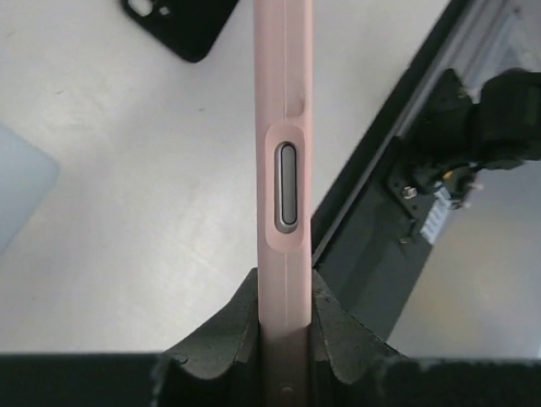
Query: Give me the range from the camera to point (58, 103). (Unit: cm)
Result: About 30.3 cm.
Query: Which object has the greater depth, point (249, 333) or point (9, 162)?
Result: Point (9, 162).
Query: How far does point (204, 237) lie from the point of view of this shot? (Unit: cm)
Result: About 35.9 cm.
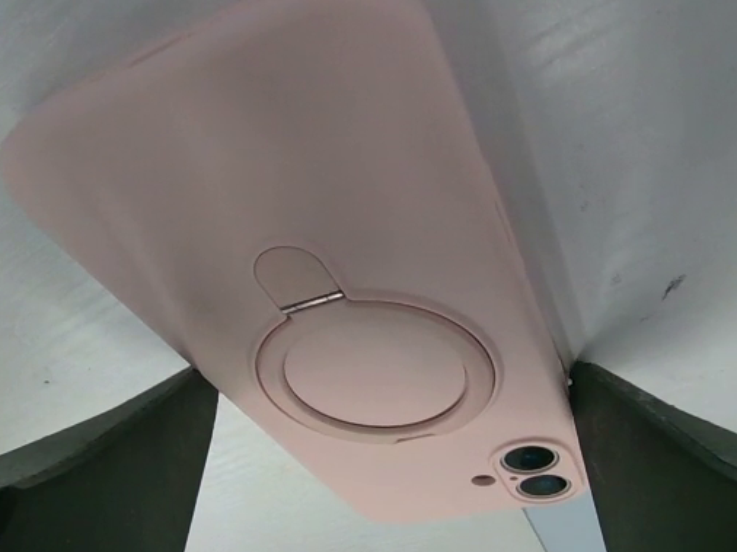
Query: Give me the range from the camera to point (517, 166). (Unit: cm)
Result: About 10.4 cm.
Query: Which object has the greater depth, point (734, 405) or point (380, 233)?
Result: Point (734, 405).
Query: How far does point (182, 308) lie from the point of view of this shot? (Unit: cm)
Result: About 12.7 cm.
